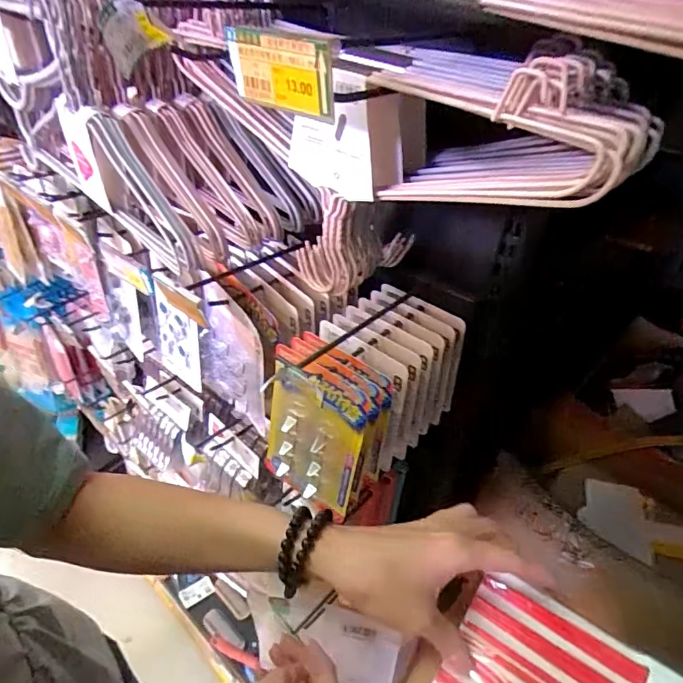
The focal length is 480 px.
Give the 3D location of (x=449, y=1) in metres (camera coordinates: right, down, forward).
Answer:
(0.064, -0.203, 0.294)

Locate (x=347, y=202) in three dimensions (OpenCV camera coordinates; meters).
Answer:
(0.005, -0.126, 0.437)

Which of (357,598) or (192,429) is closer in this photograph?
(357,598)

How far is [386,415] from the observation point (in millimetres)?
504

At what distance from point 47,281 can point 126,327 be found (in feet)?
2.19

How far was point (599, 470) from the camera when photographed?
0.89 m

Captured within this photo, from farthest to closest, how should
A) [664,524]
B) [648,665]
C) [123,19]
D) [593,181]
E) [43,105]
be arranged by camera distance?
[664,524]
[43,105]
[123,19]
[648,665]
[593,181]

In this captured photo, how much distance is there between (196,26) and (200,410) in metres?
0.58

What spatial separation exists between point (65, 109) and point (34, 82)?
202 mm

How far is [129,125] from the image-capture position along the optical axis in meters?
0.52

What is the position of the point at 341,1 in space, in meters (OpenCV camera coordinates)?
(0.000, -0.256, 0.367)

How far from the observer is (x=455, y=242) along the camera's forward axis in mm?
557

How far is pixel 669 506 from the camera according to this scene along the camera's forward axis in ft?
2.78

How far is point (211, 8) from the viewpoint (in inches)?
16.68

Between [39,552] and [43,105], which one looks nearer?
[39,552]

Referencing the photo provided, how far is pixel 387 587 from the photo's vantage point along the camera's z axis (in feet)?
1.03

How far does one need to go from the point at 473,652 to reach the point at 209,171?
1.717ft

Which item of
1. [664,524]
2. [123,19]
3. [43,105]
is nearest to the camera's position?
[123,19]

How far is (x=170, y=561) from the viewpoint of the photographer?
361 mm

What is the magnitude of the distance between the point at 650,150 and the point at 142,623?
1452 mm

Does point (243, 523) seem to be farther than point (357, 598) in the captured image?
Yes

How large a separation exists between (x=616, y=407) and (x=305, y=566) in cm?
95.8

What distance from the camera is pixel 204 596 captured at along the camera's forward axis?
4.259 feet
